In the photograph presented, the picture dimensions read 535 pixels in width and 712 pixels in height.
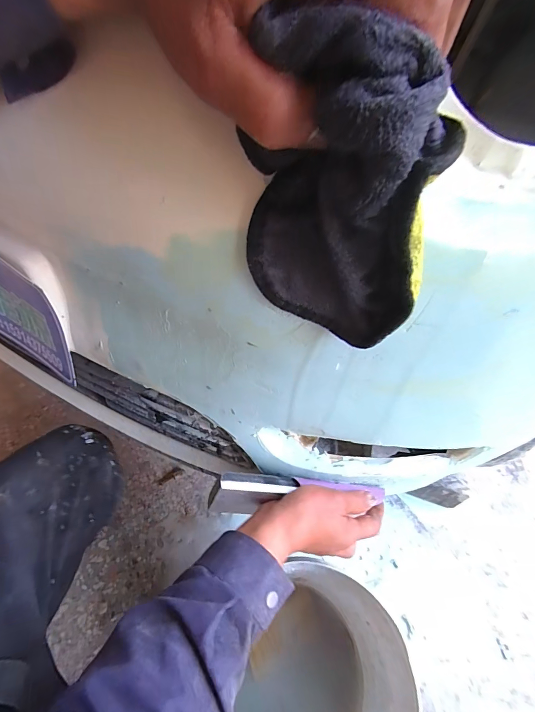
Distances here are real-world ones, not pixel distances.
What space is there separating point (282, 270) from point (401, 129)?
112mm

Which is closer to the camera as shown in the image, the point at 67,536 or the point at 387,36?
the point at 387,36

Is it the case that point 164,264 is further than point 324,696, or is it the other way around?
point 324,696

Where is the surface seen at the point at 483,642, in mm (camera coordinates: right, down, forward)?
(396, 530, 648)

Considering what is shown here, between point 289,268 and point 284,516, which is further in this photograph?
point 284,516

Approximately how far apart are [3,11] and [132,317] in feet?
0.652

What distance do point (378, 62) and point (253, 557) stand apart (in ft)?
1.183

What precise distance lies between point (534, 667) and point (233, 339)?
838mm

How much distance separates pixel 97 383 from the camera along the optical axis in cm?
45.0

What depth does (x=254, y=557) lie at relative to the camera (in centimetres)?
32.7

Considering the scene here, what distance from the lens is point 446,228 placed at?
21.5 centimetres

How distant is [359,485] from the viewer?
45.0cm

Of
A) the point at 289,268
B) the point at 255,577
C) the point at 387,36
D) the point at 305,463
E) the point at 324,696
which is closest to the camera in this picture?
the point at 387,36

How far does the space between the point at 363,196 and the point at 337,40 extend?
0.053 meters

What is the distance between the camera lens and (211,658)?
10.12 inches

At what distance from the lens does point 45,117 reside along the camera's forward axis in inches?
8.90

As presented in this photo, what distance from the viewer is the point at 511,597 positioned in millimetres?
702

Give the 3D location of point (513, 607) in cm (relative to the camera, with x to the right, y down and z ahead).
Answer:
(47.7, 49.3, 69.1)

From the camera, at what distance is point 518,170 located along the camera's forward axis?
9.48 inches

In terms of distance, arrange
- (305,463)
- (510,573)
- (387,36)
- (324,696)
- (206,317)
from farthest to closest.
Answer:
(510,573), (324,696), (305,463), (206,317), (387,36)

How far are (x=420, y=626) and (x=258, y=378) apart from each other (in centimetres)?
65.8

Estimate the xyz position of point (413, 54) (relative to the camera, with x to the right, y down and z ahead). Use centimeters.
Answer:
(4.8, -10.0, 12.0)

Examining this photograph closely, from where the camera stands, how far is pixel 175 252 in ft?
0.776
